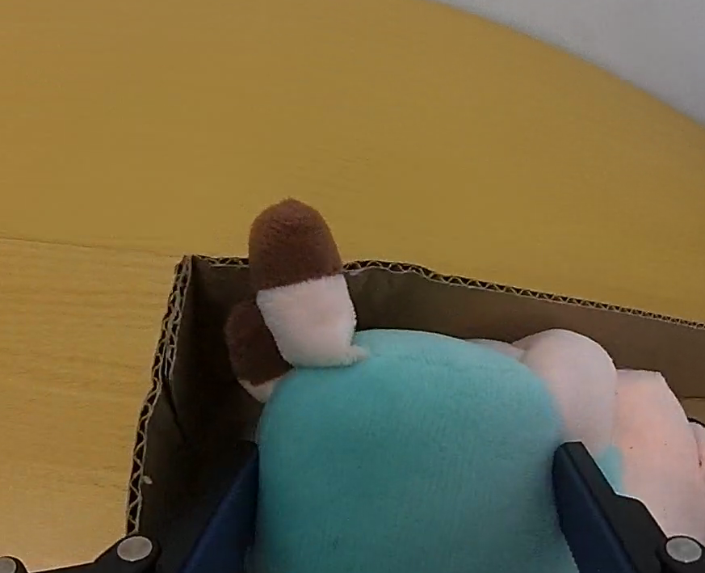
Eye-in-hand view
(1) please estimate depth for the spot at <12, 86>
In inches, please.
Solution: 9.7 in
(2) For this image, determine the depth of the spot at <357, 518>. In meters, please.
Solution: 0.097 m
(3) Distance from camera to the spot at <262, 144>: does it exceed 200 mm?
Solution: Yep
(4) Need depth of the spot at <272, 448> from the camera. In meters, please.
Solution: 0.106 m
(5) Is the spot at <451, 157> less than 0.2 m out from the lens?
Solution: Nope
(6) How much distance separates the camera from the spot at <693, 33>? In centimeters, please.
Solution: 47.9 cm
